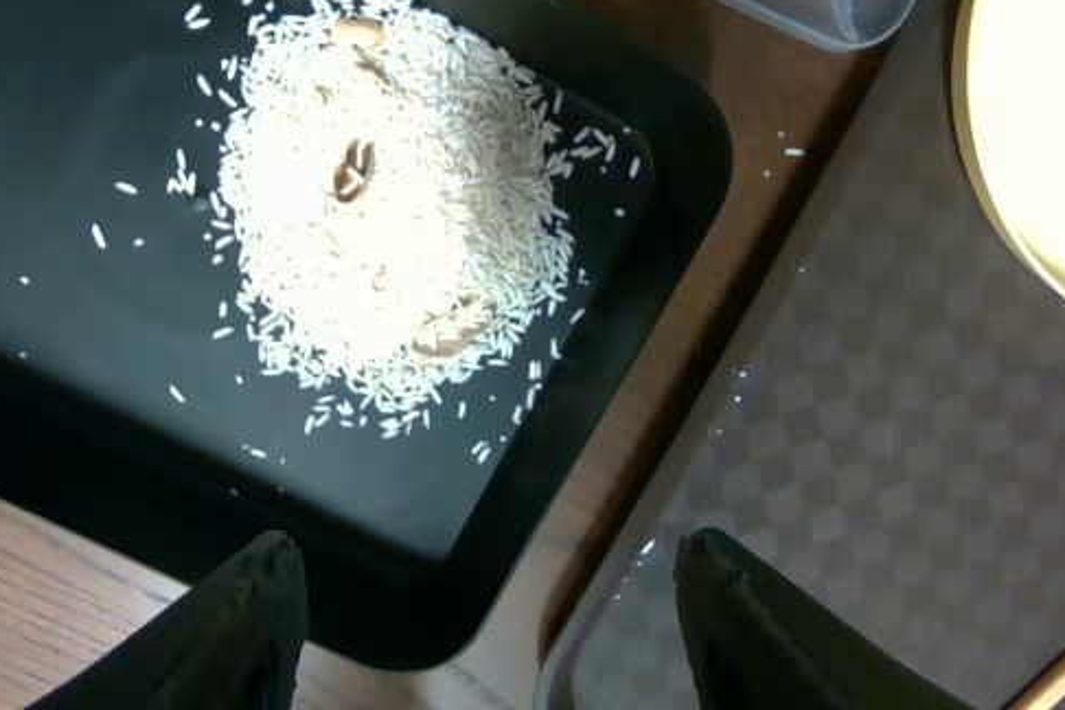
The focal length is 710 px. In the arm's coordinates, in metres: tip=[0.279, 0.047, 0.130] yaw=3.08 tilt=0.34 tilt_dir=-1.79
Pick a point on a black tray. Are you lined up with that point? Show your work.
Black tray: pixel (9, 97)
Going straight down, the gripper lands at: (458, 370)
Offset right in the picture ~ -0.136 m
Offset up in the picture ~ 0.084 m
Picture right, in the arm's axes = (cos(yaw), sin(yaw)) = (cos(3.08), sin(3.08)) = (-0.998, 0.062)
Picture up, in the arm's axes = (-sin(yaw), cos(yaw)) = (-0.062, -0.998)
Move = offset right * picture right + offset up * picture up = -0.136 * (-0.998, 0.062) + 0.084 * (-0.062, -0.998) = (0.131, -0.092) m
New position = tip + move = (0.279, 0.047) + (0.131, -0.092) = (0.410, -0.045) m
Length of the move = sqrt(0.131**2 + (-0.092)**2) = 0.160 m
Lined up (within 0.02 m)? 0.160 >= 0.02, so no
